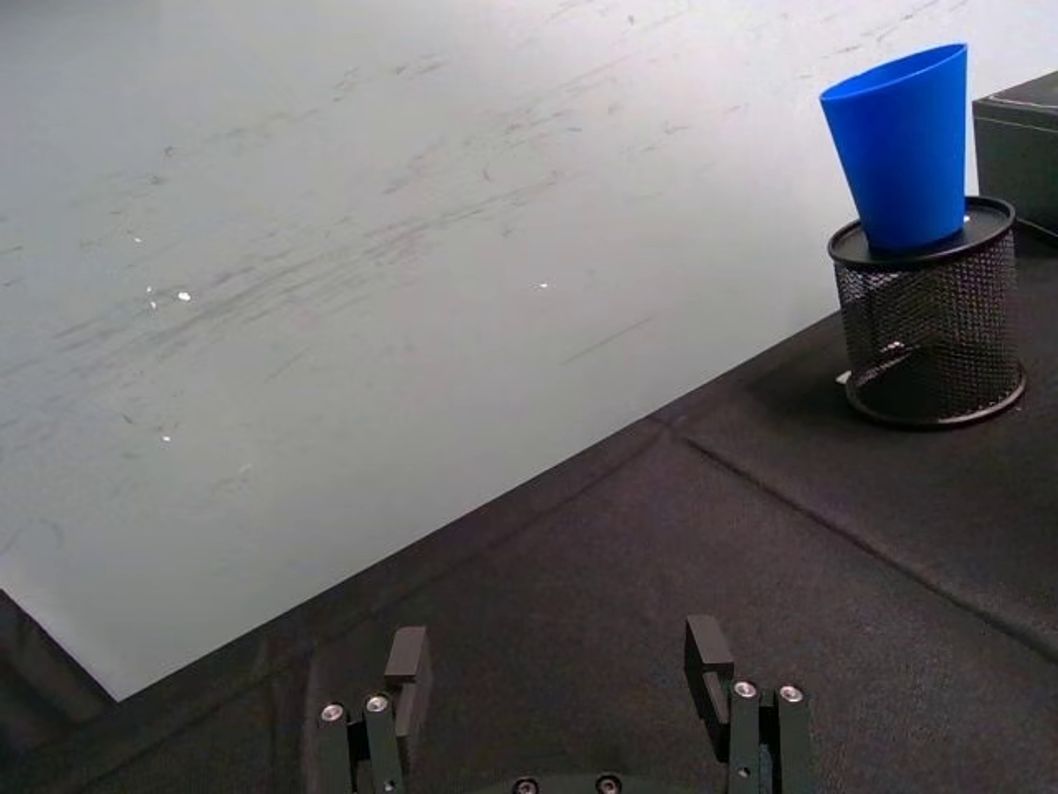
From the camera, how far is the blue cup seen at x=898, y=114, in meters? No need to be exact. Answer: 0.29
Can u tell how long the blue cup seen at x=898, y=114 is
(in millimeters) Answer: 95
